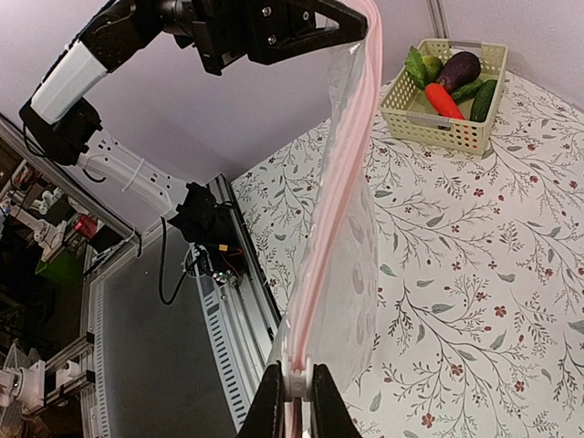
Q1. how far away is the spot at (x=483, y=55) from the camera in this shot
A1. about 0.536 metres

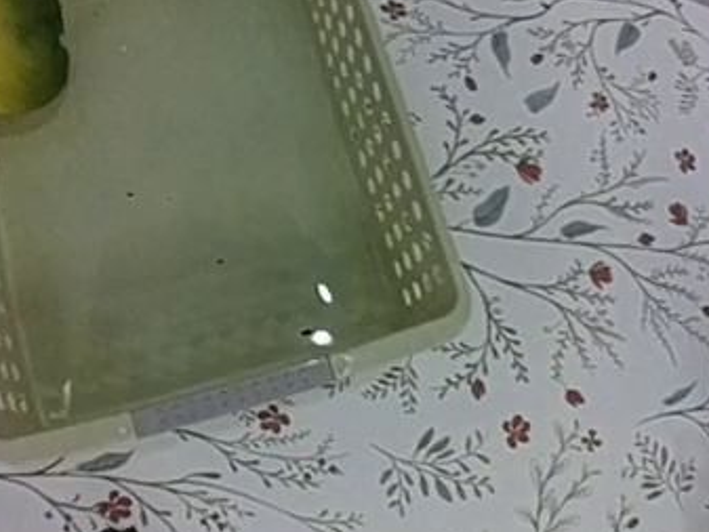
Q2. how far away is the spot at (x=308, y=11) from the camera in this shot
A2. about 0.390 metres

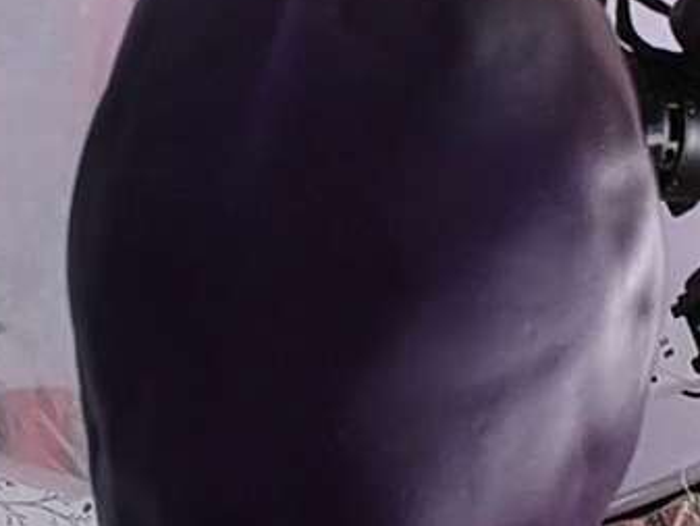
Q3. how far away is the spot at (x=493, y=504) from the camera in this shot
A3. about 0.060 metres

